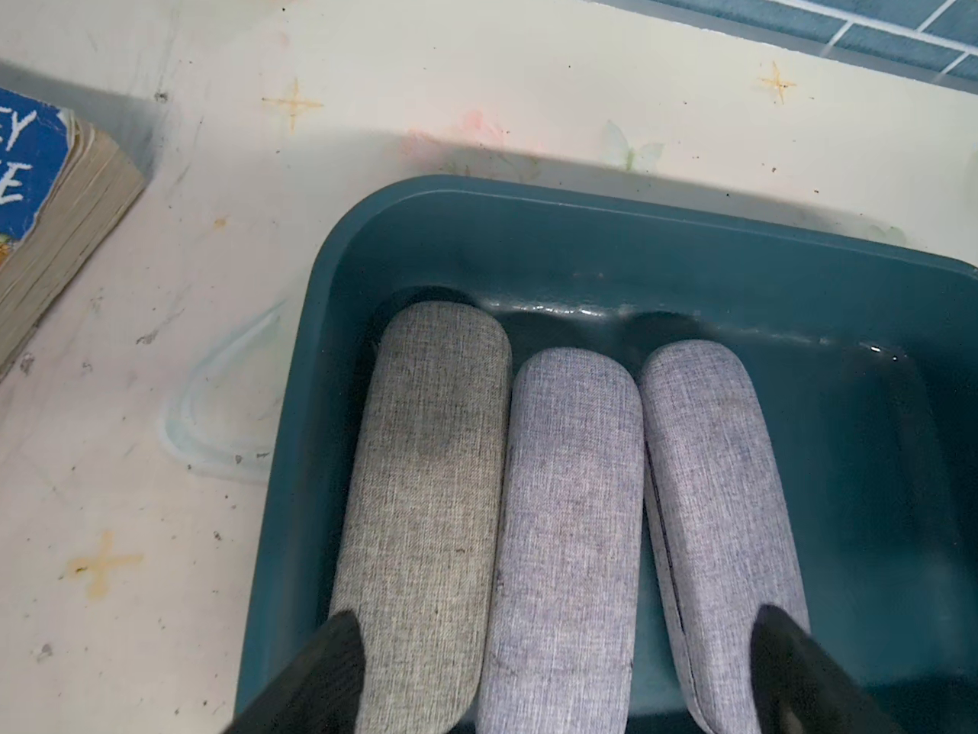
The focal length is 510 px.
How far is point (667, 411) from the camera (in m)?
0.229
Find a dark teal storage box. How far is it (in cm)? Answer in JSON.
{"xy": [966, 607], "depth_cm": 26.8}
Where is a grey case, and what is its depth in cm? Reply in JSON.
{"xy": [728, 569], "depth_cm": 21.2}
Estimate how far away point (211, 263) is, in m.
0.241
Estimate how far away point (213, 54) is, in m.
0.273
